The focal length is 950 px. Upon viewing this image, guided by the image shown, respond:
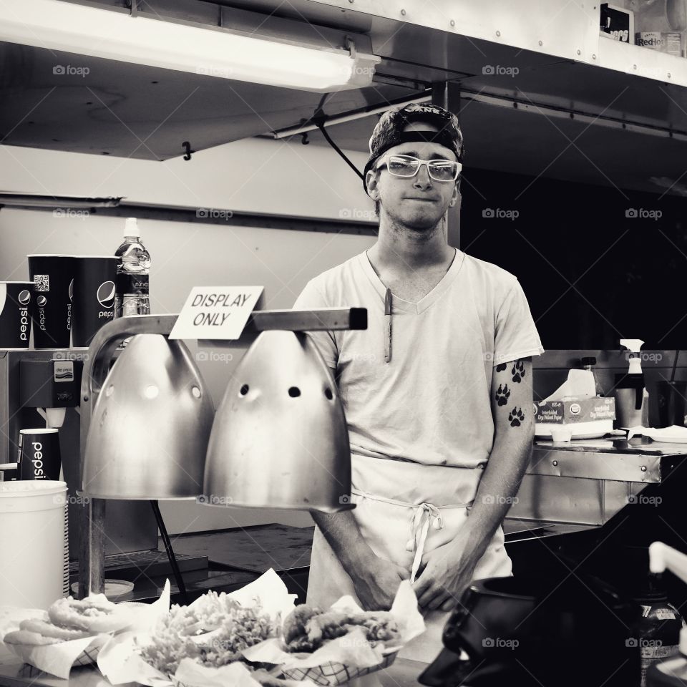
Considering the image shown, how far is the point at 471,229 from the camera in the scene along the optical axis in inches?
134

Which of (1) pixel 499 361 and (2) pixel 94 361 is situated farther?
(1) pixel 499 361

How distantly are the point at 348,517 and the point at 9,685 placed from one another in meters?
0.70

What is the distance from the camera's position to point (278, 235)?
284 centimetres

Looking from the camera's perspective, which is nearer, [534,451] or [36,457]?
[36,457]

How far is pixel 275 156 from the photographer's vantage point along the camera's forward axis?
111 inches

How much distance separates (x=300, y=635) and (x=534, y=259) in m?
2.73

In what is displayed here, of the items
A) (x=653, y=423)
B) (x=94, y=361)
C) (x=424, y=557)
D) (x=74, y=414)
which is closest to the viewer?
(x=94, y=361)

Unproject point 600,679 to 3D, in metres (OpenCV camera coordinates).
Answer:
(0.25, 0.33, 0.94)

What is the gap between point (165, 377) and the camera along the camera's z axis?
103cm

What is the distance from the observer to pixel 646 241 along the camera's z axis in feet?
13.4

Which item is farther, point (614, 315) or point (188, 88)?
point (614, 315)

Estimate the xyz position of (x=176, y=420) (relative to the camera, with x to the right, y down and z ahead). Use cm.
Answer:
(-18, 8, 102)

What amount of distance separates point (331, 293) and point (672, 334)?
273cm

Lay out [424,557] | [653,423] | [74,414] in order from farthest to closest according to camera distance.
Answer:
[653,423], [74,414], [424,557]

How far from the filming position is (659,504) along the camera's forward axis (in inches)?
121

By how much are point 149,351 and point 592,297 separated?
308 centimetres

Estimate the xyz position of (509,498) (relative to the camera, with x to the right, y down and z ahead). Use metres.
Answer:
(0.31, 0.29, 1.76)

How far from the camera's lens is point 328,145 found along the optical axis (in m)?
2.93

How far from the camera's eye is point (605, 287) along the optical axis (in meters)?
3.93

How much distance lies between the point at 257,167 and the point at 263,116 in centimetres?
48

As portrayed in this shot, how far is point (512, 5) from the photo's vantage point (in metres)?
2.01

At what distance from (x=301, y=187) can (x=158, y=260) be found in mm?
532
